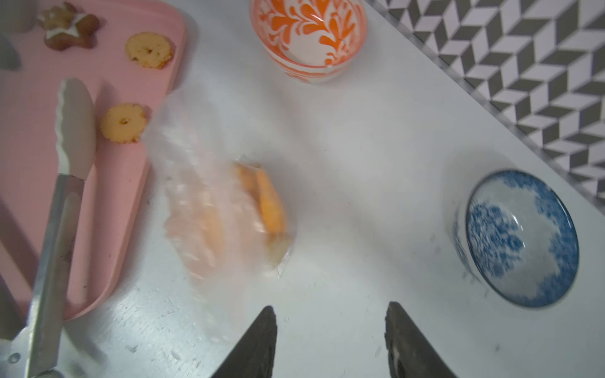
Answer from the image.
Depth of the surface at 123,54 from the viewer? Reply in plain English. Along the camera's viewing axis, the surface at 123,54 is 235 mm out.
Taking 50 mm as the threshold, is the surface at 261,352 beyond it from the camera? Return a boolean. true
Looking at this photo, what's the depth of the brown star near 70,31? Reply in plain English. The brown star near 70,31 sits 225 mm from the camera.
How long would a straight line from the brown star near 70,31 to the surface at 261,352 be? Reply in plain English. Going straight from the brown star near 70,31 to the surface at 261,352 covers 355 mm.
